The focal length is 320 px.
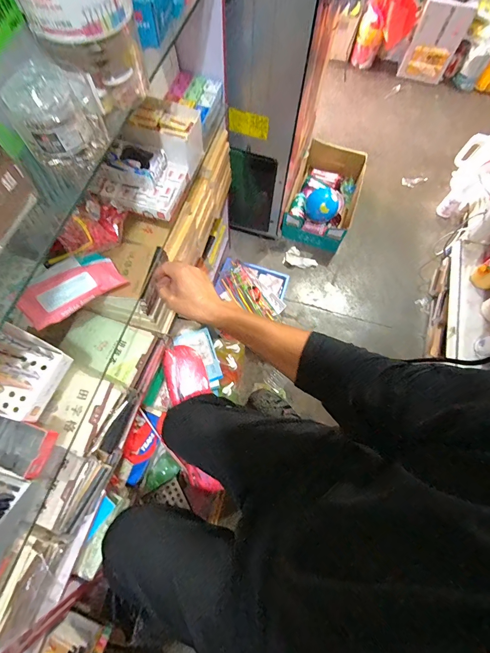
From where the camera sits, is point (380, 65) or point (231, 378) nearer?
point (231, 378)

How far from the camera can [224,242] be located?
1.302 m

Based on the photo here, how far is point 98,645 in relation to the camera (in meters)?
0.742

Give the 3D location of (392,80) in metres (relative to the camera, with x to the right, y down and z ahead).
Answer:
(0.932, -1.550, 2.014)

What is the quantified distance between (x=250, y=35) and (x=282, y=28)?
8.7 cm

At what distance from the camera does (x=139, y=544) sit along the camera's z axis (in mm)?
600

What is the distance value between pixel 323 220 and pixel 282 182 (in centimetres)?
35.1

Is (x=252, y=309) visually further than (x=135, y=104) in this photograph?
Yes

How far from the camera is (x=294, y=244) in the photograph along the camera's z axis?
1.445 meters

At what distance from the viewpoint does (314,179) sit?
154.2cm

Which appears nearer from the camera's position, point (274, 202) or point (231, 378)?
point (231, 378)

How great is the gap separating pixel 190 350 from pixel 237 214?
24.57 inches

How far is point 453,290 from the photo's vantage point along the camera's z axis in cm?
125.3

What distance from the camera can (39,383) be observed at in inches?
20.24

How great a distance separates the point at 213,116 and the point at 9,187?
0.590m

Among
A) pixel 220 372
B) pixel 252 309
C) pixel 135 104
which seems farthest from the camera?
pixel 252 309

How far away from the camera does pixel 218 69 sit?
2.486ft

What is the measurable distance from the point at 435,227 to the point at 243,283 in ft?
3.339

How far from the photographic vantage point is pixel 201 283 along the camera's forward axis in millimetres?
560

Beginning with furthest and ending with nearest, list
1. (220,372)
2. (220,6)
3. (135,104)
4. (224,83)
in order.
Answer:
(220,372)
(224,83)
(220,6)
(135,104)

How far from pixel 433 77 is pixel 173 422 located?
2.533 m

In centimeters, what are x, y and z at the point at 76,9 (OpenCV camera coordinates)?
(-17.3, -32.5, 32.7)

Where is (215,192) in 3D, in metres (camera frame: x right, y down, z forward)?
(-0.087, -0.391, 0.931)
